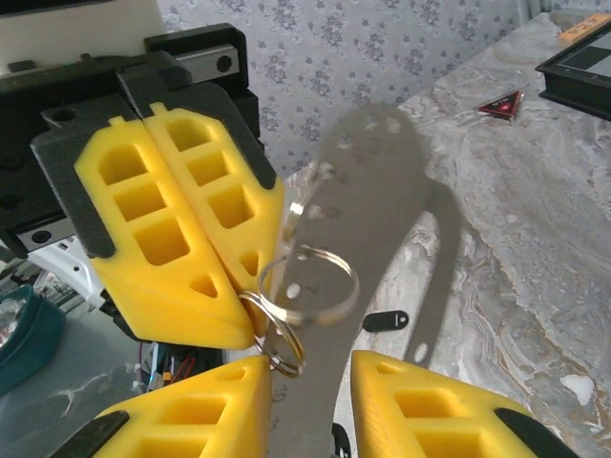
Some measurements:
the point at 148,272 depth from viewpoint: 0.083 m
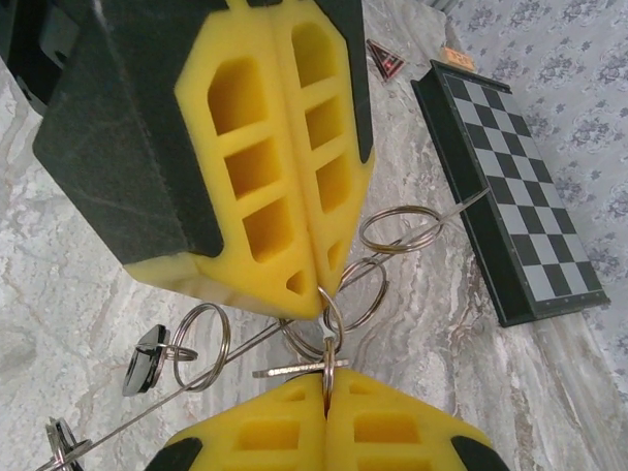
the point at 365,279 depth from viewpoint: 0.383 m
